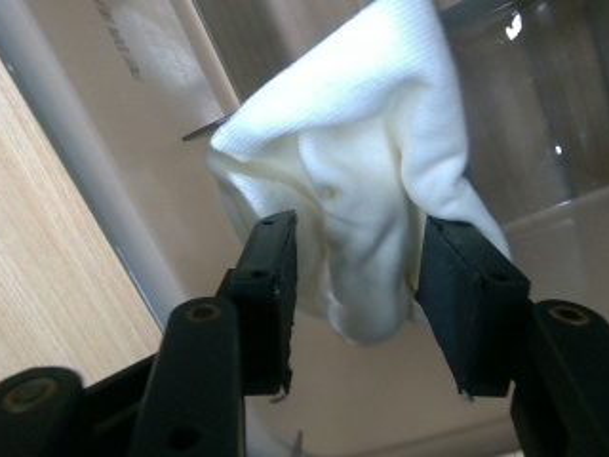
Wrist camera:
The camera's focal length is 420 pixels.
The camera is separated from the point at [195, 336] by 0.065m.
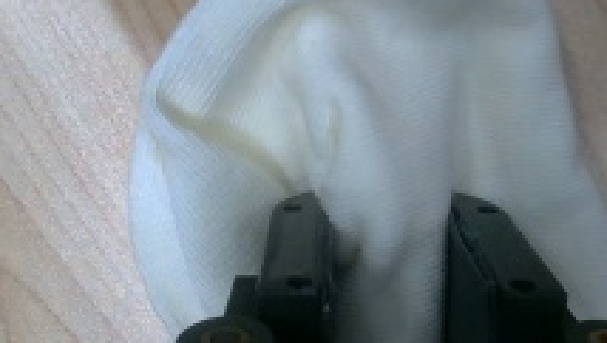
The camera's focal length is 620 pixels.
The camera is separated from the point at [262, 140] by 0.099m.
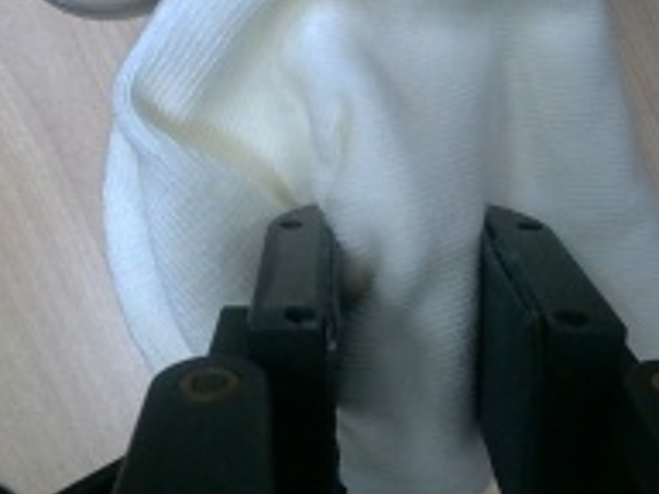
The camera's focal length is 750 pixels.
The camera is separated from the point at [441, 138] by 0.097m.
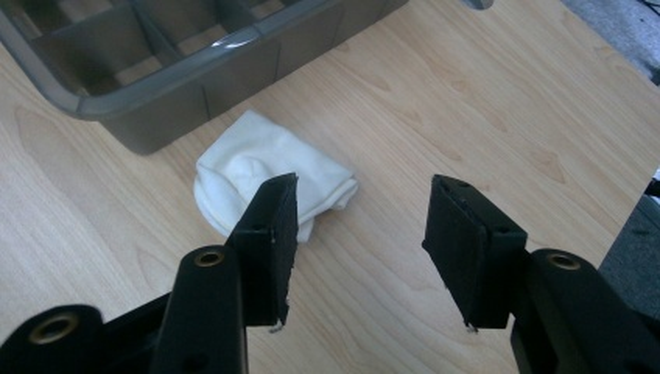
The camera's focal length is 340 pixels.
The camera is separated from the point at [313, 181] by 0.226m.
